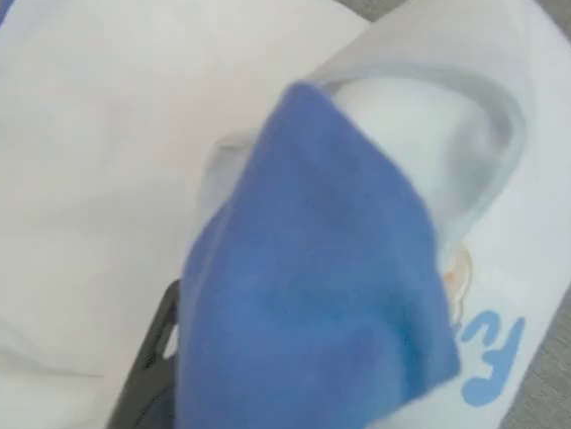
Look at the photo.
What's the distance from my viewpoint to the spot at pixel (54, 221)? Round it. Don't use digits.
Seventeen centimetres

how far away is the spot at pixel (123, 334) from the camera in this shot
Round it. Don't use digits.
Sixteen centimetres

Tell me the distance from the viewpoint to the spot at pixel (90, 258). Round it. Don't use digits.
Sixteen centimetres

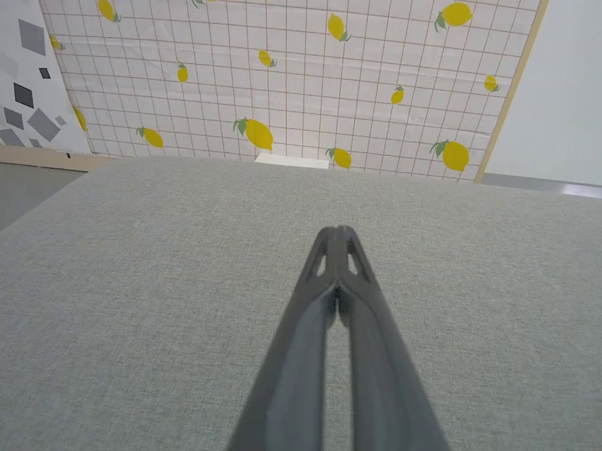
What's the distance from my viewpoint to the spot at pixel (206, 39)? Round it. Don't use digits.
Eighty-one centimetres

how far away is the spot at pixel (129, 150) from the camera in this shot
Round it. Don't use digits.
One hundred four centimetres

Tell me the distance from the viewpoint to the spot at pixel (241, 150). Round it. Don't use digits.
Ninety-nine centimetres

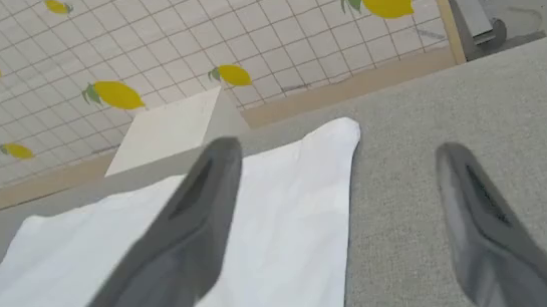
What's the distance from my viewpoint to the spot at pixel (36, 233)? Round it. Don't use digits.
Forty-nine centimetres

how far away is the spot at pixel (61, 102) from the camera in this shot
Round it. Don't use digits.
One hundred eleven centimetres

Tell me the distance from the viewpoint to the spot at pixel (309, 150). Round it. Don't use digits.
Thirty-seven centimetres

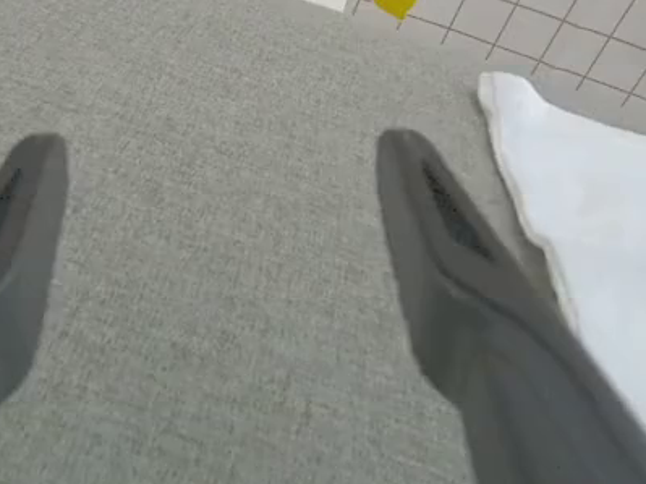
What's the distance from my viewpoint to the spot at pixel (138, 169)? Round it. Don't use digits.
Twenty-two centimetres

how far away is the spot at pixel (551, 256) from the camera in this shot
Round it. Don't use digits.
Twenty-four centimetres

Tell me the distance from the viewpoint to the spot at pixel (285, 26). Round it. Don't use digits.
Thirty-two centimetres

